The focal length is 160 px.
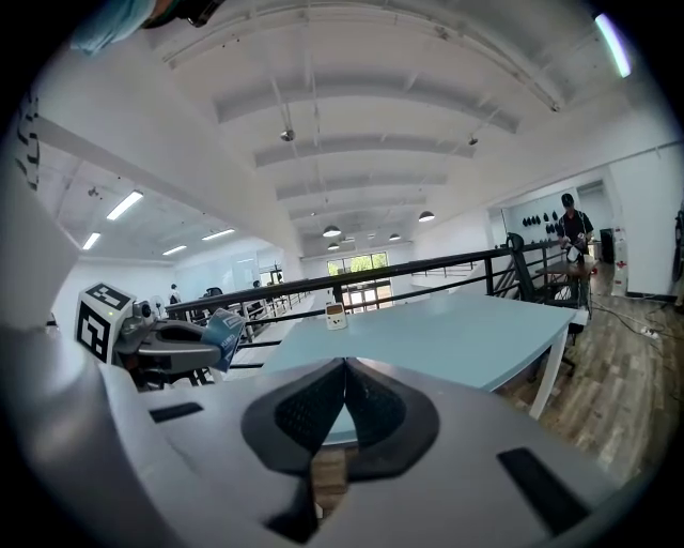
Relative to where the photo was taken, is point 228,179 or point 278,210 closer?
point 228,179

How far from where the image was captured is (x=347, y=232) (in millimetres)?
6779

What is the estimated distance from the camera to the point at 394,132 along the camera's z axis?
9.184ft

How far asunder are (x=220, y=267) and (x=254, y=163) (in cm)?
364.9

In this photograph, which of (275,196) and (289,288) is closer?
(289,288)

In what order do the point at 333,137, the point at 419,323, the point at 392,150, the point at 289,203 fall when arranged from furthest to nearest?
the point at 289,203
the point at 392,150
the point at 333,137
the point at 419,323

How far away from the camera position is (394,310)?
94.0 centimetres

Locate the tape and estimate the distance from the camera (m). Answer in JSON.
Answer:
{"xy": [222, 335], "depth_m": 0.190}

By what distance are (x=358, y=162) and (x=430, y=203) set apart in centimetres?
403.9

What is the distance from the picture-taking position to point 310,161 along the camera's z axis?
334.6 centimetres

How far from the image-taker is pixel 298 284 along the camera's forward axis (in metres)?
1.063

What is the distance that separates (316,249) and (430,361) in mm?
6602

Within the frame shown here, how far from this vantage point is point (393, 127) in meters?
2.664

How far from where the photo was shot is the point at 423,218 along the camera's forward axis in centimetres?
479.9

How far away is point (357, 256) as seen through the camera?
701.3cm

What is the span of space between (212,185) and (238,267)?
3.646m

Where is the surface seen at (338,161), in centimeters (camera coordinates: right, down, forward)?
(-13.0, -281.8, 353.5)

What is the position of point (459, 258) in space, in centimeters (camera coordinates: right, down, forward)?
(96.0, -13.3, 117.4)
